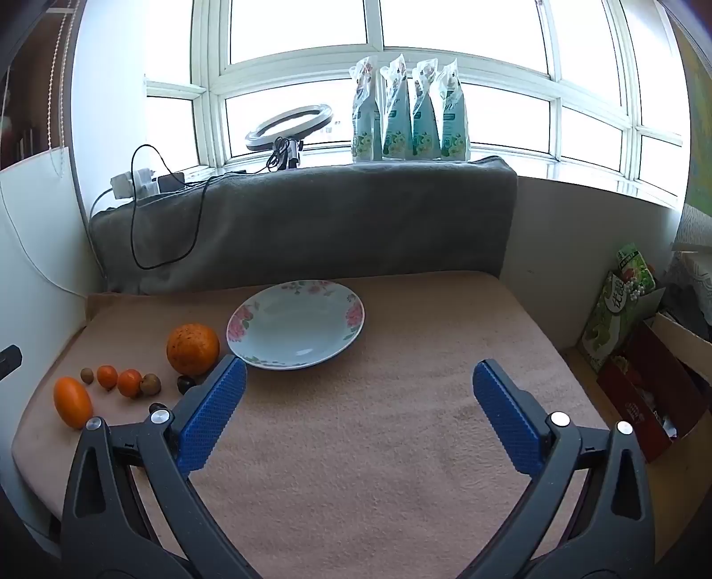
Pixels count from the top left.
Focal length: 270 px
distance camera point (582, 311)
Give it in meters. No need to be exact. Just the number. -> 0.52
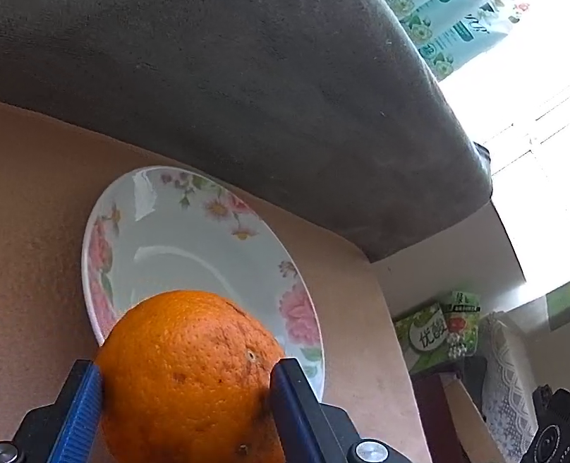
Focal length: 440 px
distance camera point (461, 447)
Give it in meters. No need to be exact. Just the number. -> 0.74
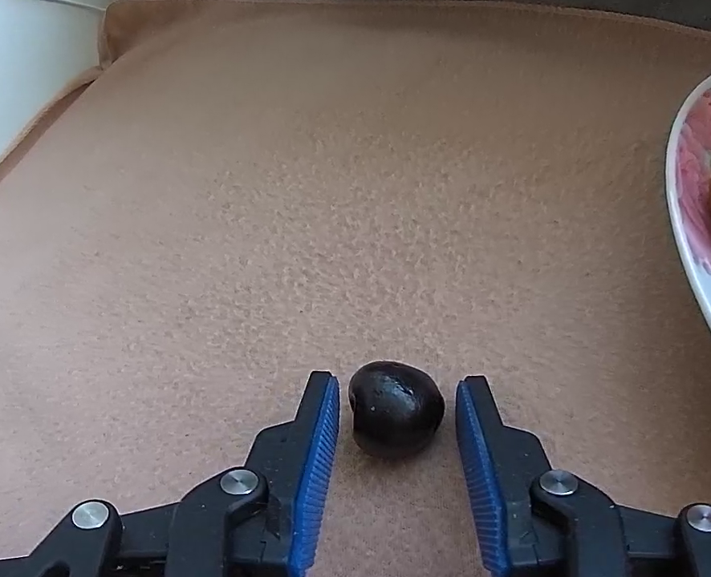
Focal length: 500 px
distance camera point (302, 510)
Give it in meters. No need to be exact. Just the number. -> 0.08
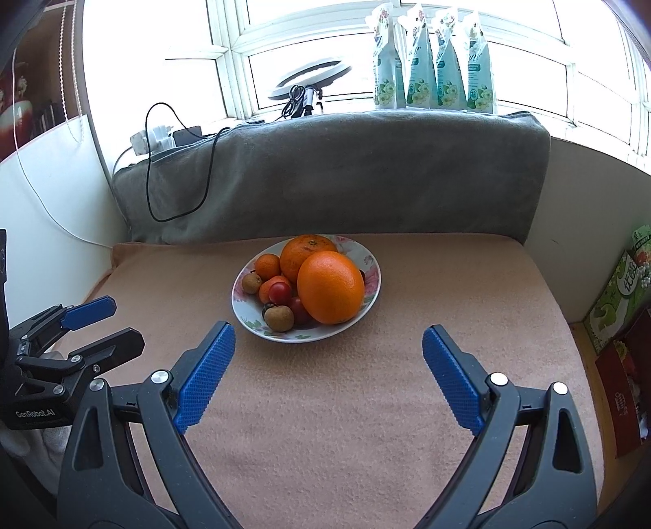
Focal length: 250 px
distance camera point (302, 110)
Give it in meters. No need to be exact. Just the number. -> 0.32
